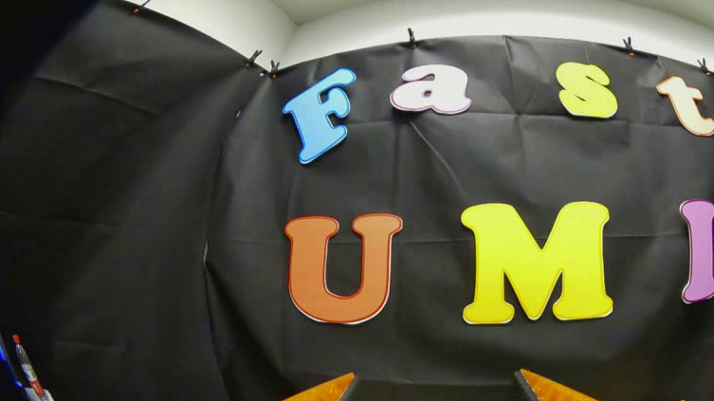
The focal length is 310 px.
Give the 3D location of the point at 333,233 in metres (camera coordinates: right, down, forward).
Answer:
(-0.058, 0.087, 0.721)

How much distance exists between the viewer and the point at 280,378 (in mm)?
641

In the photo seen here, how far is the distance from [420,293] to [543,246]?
0.938 ft

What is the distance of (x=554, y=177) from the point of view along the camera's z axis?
0.578 m

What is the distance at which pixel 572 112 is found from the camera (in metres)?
0.640

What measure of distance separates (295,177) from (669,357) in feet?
3.622

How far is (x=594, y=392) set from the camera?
366mm

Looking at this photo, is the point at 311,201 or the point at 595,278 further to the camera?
the point at 311,201

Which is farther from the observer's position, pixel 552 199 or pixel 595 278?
pixel 552 199

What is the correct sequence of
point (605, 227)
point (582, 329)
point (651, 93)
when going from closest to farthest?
point (582, 329) → point (605, 227) → point (651, 93)

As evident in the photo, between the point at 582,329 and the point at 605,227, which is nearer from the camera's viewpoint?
the point at 582,329

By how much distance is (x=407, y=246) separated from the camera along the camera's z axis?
0.647 meters

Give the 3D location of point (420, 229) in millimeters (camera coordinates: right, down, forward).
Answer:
(138, 73, 650)

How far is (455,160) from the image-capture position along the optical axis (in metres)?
0.689

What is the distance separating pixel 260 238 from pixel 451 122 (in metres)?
0.592

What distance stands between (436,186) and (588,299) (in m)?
0.443

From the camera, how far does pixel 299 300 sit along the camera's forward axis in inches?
27.08

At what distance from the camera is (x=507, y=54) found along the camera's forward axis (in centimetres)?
79.3

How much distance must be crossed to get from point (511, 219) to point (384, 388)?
51.2 cm

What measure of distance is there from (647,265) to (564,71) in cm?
69.5

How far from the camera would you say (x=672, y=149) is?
463 mm

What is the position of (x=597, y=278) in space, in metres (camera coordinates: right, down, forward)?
(0.485, 0.166, 0.455)

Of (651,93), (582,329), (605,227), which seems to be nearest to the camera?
(582,329)
